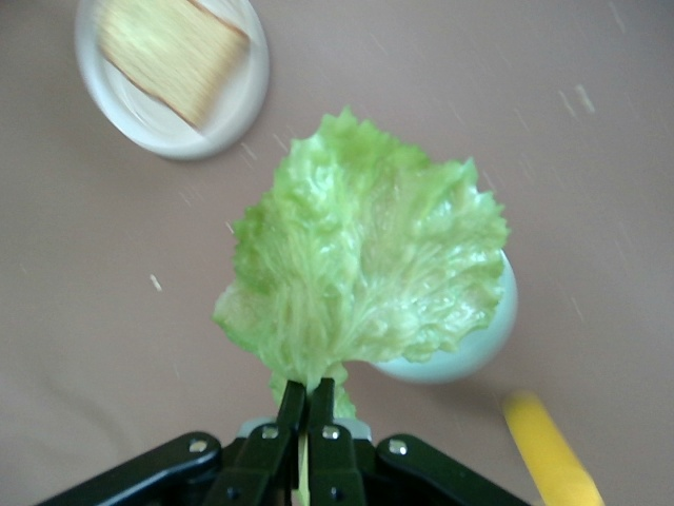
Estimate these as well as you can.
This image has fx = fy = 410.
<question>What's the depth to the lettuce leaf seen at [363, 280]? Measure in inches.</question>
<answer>Around 5.5 inches</answer>
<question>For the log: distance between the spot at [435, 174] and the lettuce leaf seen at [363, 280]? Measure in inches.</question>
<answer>Around 1.7 inches</answer>
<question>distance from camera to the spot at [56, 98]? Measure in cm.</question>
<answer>Around 47.8 centimeters</answer>
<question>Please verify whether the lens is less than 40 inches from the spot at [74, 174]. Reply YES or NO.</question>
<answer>YES</answer>
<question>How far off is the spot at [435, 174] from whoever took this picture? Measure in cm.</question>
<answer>Around 13.6 centimeters</answer>
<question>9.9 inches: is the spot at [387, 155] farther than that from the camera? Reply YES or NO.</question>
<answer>NO</answer>
